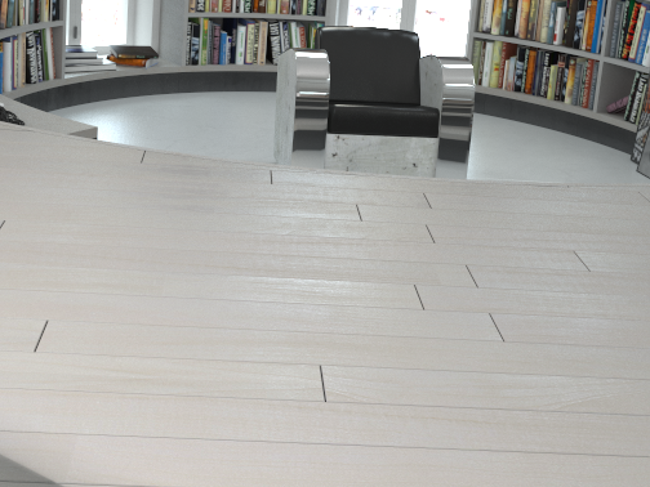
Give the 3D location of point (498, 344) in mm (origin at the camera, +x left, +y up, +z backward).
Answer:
(-311, -179, -2084)

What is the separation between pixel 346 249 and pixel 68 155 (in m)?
0.93

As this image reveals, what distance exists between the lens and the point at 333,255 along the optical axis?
246 centimetres

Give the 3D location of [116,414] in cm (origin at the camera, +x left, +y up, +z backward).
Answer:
(31, -25, -173)

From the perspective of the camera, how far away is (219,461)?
1627mm

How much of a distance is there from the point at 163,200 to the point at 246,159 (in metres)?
3.05

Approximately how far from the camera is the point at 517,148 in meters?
6.42

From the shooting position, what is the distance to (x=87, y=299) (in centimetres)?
212

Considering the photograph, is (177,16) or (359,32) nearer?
(359,32)

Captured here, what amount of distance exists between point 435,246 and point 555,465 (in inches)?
36.6

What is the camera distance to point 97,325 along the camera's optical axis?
2020mm

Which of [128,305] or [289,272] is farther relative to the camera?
[289,272]

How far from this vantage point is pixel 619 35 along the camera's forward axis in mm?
6513

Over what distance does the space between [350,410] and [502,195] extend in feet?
4.35

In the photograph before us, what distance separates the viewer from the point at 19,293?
6.98ft

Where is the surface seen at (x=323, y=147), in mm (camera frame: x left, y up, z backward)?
(8, 428, -5084)

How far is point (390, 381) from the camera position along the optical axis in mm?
1906

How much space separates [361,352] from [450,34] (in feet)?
101

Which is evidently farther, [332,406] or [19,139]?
[19,139]

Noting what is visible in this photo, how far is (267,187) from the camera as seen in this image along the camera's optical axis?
2.89 m

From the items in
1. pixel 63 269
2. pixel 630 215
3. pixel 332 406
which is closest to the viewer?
pixel 332 406

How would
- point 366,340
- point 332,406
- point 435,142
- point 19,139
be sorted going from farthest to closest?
point 435,142, point 19,139, point 366,340, point 332,406

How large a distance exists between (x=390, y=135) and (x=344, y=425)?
3.49 metres
